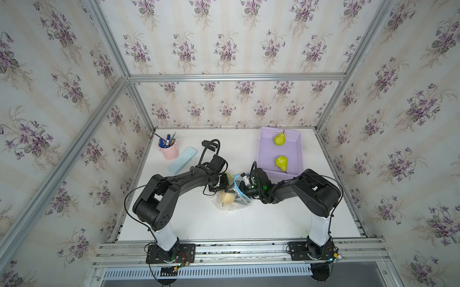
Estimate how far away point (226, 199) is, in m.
0.832
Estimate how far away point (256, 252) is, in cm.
76.4
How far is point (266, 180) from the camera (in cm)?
77.1
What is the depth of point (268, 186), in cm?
78.6
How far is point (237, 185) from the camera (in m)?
0.756
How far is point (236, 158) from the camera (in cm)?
109.0
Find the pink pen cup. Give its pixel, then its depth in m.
(171, 152), 1.057 m
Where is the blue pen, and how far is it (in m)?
(168, 136), 1.016 m
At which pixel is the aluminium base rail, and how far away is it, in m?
(265, 261), 0.733 m
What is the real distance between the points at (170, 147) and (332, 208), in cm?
80.8
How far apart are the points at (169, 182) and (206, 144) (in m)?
0.609
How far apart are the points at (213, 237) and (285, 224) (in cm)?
34.4
